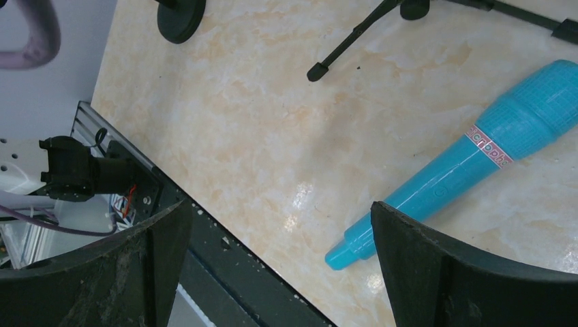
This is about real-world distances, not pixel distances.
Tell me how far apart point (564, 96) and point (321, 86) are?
201mm

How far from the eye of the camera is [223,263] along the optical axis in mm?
390

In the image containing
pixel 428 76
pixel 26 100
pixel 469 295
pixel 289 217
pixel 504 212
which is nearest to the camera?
pixel 469 295

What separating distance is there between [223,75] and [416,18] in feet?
0.84

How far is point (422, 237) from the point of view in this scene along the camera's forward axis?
0.10 m

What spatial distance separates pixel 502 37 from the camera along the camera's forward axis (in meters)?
0.23

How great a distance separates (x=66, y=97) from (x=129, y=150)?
0.924ft

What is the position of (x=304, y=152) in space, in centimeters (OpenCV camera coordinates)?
(1.7, -1.4, 33.0)

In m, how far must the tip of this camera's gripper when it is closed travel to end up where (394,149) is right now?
0.17

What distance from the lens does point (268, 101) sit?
0.36 metres

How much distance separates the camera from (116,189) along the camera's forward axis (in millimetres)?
494

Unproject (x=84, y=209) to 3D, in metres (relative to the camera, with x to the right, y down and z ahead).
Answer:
(-0.446, 0.096, 0.637)

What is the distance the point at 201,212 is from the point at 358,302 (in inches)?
9.69

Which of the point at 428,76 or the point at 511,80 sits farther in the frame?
the point at 428,76

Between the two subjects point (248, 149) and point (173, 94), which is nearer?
point (248, 149)

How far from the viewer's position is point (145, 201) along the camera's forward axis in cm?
48.5

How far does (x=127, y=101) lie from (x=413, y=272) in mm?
609

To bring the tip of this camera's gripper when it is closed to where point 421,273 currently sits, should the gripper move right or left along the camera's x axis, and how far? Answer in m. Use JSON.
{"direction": "right", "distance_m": 0.046}

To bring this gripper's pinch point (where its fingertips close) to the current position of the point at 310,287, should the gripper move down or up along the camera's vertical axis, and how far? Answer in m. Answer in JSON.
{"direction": "down", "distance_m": 0.111}

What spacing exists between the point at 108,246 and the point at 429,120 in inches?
9.99

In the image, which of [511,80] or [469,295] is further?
[511,80]

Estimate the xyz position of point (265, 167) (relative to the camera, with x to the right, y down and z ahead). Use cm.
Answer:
(-2.9, 0.2, 36.1)

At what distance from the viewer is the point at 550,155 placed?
0.21 metres

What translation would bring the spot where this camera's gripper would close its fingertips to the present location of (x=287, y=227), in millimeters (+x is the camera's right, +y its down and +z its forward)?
(2, 50, 188)

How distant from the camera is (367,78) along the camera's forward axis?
0.29 meters

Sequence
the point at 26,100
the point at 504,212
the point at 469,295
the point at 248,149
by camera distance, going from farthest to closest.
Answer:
the point at 26,100 > the point at 248,149 > the point at 504,212 > the point at 469,295
